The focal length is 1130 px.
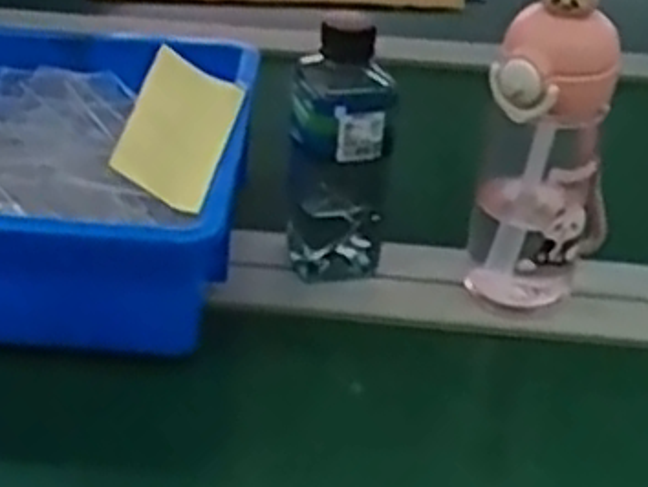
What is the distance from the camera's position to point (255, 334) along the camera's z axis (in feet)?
2.27

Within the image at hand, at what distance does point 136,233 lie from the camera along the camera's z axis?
609mm

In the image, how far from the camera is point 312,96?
0.68 m

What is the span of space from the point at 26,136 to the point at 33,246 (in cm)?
16.4

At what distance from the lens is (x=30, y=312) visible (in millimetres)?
741

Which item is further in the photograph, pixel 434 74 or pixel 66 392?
pixel 434 74

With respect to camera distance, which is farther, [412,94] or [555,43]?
[412,94]

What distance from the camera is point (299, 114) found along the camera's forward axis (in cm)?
69.6

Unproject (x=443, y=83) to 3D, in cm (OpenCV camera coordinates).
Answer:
(9.2, -12.4, 88.2)

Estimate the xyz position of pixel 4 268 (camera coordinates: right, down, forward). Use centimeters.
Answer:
(-19.5, 1.5, 67.7)

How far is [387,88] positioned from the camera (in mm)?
677

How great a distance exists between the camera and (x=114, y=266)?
2.128 feet

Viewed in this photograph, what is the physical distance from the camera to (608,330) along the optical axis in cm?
71.6

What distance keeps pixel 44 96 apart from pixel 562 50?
374mm

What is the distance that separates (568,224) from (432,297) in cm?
10.6

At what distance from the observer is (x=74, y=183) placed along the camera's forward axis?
73.0 centimetres

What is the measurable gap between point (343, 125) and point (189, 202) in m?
0.10

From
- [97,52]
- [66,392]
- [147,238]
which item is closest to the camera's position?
[147,238]

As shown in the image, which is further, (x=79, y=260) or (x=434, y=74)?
(x=434, y=74)

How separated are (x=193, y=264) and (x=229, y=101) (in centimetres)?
14.3

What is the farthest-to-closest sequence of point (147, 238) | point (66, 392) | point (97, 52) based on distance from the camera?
point (97, 52) > point (66, 392) > point (147, 238)

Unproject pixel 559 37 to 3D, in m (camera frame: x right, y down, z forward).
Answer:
(0.127, -0.112, 0.624)

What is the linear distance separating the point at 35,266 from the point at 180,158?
0.357 feet
